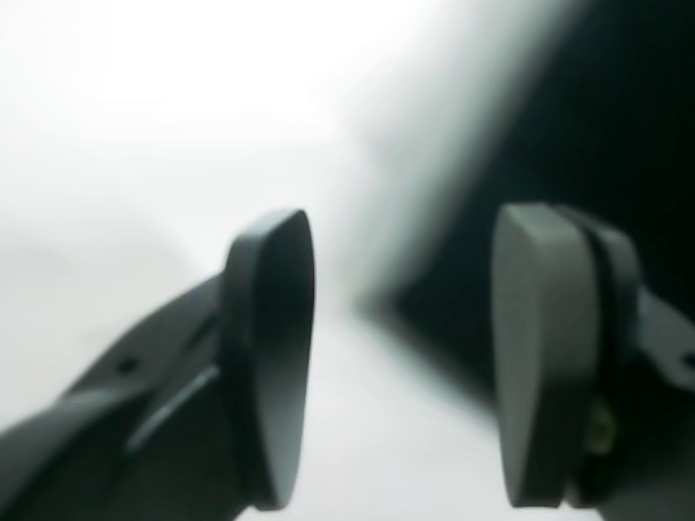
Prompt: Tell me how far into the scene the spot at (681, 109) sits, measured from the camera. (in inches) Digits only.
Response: 9

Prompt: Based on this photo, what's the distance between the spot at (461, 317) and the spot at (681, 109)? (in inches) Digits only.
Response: 4

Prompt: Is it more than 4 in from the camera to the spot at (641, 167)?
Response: yep

